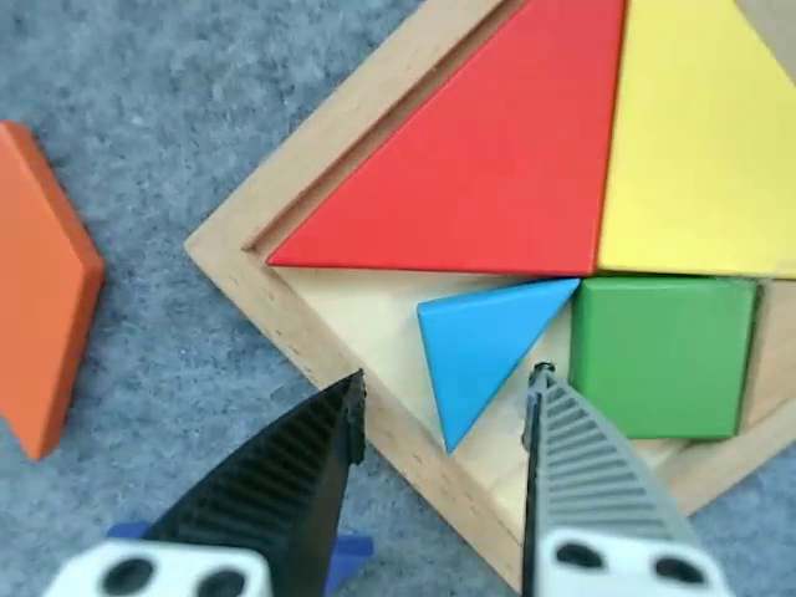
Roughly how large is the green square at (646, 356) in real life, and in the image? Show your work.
Physical size ≈ 3.4 cm
Edge pixels: (573, 354), (745, 360)
Size in pixels = √((745 − 573)² + (360 − 354)²) = 172 px
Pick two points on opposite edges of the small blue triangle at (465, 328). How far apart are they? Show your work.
Physical size ≈ 2.3 cm
Edge pixels: (429, 301), (515, 366)
Size in pixels = √((515 − 429)² + (366 − 301)²) = 108 px
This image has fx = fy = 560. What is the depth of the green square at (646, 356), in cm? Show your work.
Depth = focal length × physical size / size in pixels = 560 × 3.4 / 172 = 11.1 cm
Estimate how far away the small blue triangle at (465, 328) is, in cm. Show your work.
Depth = focal length × physical size / size in pixels = 560 × 2.3 / 108 = 11.9 cm
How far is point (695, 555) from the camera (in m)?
0.073
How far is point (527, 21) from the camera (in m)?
0.104
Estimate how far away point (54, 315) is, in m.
0.121
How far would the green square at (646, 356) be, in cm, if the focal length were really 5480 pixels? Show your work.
Depth = focal length × physical size / size in pixels = 5480 × 3.4 / 172 = 108.3 cm
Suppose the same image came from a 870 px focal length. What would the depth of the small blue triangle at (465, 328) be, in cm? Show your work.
Depth = focal length × physical size / size in pixels = 870 × 2.3 / 108 = 18.5 cm
